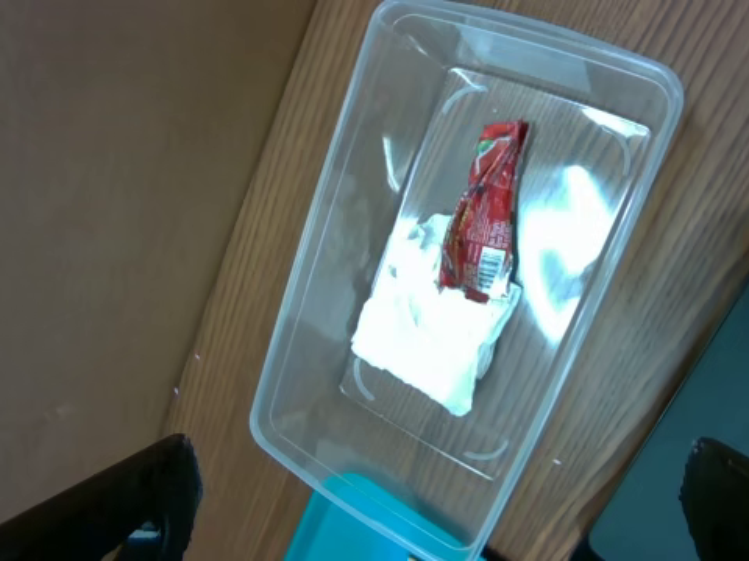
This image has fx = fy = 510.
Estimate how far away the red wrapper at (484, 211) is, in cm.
37.2
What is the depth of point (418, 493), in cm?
43.2
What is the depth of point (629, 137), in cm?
34.5
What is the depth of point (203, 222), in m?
0.45
